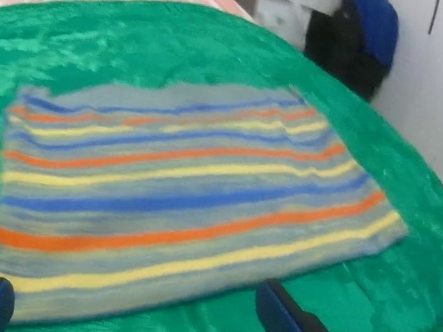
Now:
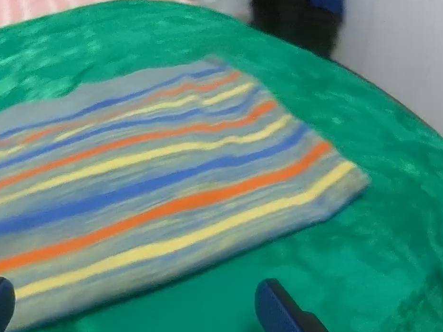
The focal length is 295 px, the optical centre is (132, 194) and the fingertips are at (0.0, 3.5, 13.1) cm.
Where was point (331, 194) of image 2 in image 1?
[382, 235]
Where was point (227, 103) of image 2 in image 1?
[304, 136]
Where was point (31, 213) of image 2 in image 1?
[154, 197]
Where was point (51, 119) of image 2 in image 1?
[151, 108]
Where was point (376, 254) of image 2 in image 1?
[406, 290]
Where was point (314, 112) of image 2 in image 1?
[369, 162]
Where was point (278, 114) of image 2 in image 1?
[347, 158]
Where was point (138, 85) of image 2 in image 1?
[230, 98]
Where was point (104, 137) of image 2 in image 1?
[214, 141]
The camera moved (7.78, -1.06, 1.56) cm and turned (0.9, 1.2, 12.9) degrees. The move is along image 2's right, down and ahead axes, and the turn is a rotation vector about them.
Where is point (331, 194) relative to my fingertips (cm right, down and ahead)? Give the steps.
Match in image 1: (382, 235)
Lens distortion: too large to triangulate
Depth ≈ 18.4 cm
Right of the camera ≈ 15.0 cm
Down from the camera ≈ 0.0 cm
Offset = (right, down, depth) - fingertips = (15.0, 0.0, 18.4) - (0.0, 3.5, 13.1) = (15.0, -3.5, 5.3) cm
Is that point where the fingertips would close? no
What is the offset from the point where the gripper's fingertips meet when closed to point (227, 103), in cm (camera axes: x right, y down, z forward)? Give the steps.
Match in image 1: (304, 136)
Lens distortion: too large to triangulate
Depth ≈ 27.4 cm
Right of the camera ≈ 9.5 cm
Down from the camera ≈ -9.2 cm
Offset = (right, down, depth) - fingertips = (9.5, -9.2, 27.4) - (0.0, 3.5, 13.1) = (9.5, -12.7, 14.3) cm
Is that point where the fingertips would close? no
